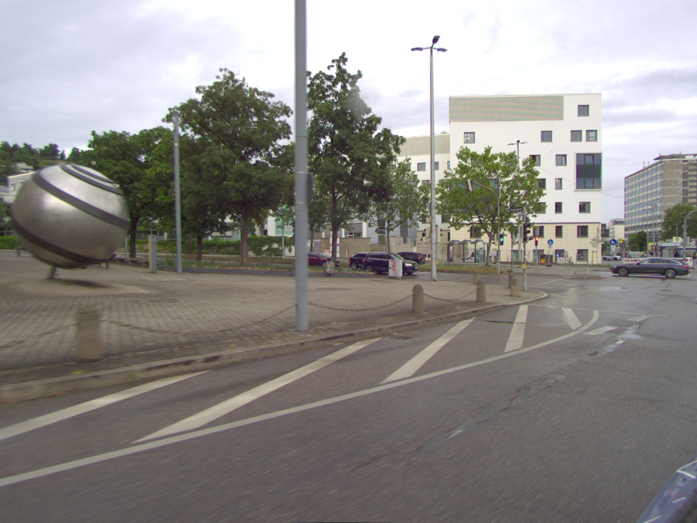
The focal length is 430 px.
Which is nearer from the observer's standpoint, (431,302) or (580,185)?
(431,302)

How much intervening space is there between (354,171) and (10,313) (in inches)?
786

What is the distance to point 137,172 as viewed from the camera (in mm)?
32317

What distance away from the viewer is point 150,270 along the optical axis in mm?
21547

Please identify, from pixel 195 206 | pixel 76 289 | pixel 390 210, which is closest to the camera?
pixel 76 289

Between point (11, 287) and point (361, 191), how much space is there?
1781cm

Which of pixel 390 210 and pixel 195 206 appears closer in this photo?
pixel 195 206

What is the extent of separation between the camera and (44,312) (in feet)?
29.4

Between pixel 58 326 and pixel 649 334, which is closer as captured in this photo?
pixel 58 326

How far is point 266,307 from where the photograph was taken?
1058 cm

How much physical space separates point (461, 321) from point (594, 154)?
7195 centimetres

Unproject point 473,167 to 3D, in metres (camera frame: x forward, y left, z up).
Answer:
(33.87, -9.79, 7.07)

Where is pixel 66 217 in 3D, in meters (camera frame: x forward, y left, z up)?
(11.60, 7.63, 1.15)

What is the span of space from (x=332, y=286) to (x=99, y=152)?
24.8 m

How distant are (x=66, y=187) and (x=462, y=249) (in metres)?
59.9

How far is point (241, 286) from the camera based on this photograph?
16.1 metres

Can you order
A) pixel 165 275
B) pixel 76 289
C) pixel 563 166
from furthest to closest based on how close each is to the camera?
pixel 563 166
pixel 165 275
pixel 76 289

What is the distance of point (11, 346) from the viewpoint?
6064mm

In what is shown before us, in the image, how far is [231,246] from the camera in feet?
212

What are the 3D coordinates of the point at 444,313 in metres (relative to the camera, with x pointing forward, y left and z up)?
(10.70, -2.36, -1.24)

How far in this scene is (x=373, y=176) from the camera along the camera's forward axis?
2344cm

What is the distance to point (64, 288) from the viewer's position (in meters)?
12.0

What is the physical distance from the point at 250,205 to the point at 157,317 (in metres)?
23.3
